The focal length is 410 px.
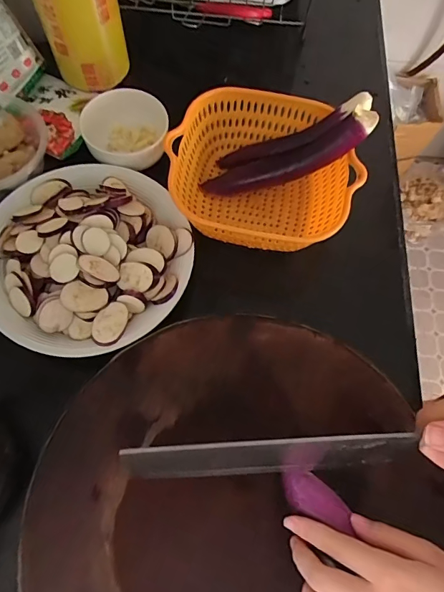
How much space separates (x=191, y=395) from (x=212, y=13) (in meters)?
0.55

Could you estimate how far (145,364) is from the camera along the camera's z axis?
0.40 meters

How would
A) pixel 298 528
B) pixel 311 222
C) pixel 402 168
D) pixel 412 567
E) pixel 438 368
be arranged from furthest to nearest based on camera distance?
pixel 402 168, pixel 438 368, pixel 311 222, pixel 298 528, pixel 412 567

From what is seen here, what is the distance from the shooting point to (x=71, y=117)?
0.53 metres

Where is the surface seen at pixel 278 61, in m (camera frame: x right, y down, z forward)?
(0.091, -0.378, 0.664)

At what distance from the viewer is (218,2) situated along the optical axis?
58.9 cm

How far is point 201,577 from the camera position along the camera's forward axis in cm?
33.4

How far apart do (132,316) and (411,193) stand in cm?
129.4

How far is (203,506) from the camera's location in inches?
13.89

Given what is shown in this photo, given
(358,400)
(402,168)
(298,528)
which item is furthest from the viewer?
(402,168)

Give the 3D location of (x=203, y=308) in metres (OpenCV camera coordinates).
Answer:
(-0.025, 0.017, 0.555)

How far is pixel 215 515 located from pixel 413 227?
1.24 meters

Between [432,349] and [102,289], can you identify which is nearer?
[102,289]

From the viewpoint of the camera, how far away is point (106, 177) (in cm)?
48.2

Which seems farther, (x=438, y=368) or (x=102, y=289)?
(x=438, y=368)

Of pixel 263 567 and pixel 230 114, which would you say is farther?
pixel 230 114

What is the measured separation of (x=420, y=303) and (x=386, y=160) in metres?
0.87

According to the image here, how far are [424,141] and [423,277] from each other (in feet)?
1.37

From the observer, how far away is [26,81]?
532 millimetres

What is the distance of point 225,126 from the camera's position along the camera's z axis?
1.690 feet

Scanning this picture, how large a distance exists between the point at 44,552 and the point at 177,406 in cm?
15.6

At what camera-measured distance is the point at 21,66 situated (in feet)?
1.72

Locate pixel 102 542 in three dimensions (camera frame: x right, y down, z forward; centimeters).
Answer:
(-9.9, 20.4, 34.0)
